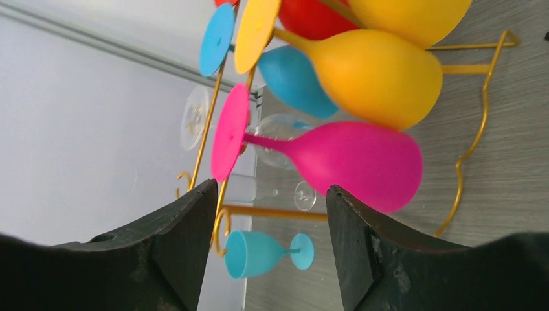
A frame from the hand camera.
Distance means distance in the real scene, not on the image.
> Estimate the distance that separates the spot at pixel (219,78) and the spot at pixel (26,105).
0.539 m.
> What depth does the camera see the spot at pixel (26,105) at?
0.569 m.
> Which one is closer to the lens, the spot at pixel (219,78) or the spot at pixel (249,164), in this image?
The spot at pixel (219,78).
> Guess how far the spot at pixel (219,80) is from the lens.
0.284 m.
> Could you tell me how far apart the spot at pixel (264,97) and the spot at pixel (249,164) really are?
0.205 m.
> Give me the depth of the spot at pixel (65,221).
0.587 m.
> camera to the spot at pixel (213,276) distance pls
0.773 m.
